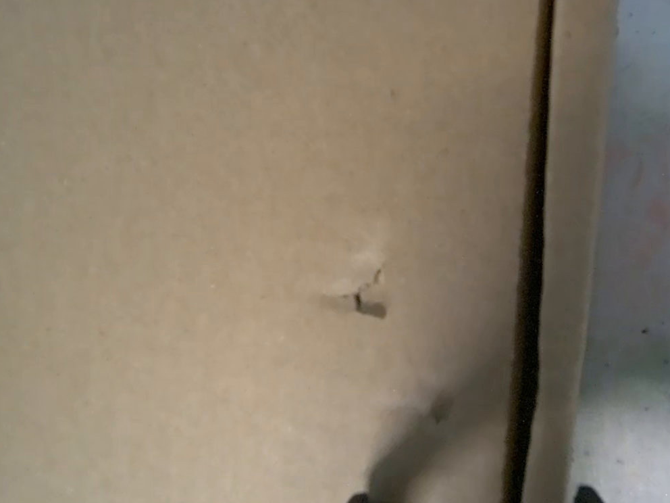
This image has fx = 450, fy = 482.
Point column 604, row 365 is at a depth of 10.9cm.
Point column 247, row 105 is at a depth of 10.5cm.
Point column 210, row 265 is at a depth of 11.6cm.
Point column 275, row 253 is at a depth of 10.4cm.
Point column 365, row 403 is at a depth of 9.2cm.
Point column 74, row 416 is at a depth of 15.5cm.
